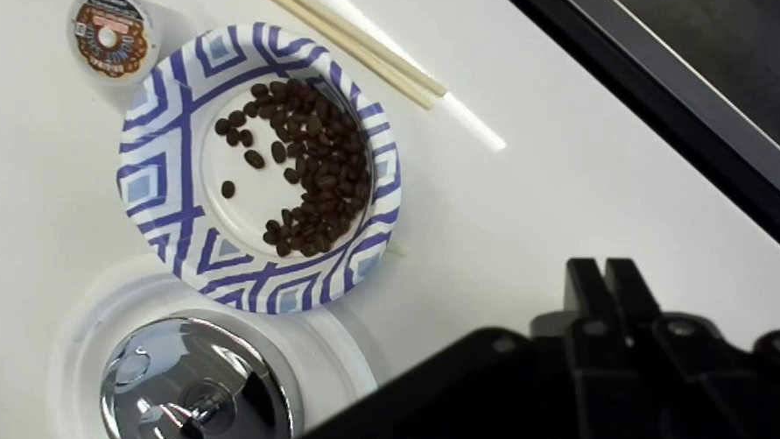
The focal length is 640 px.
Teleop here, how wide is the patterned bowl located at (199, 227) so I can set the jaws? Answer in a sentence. Side to side, the width of the patterned bowl located at (199, 227) is about 150 millimetres.
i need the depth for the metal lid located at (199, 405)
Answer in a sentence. The estimated depth of the metal lid located at (199, 405) from the camera is 397 millimetres.
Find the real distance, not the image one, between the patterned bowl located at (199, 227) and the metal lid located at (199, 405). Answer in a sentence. The actual distance between the patterned bowl located at (199, 227) and the metal lid located at (199, 405) is close to 115 millimetres.
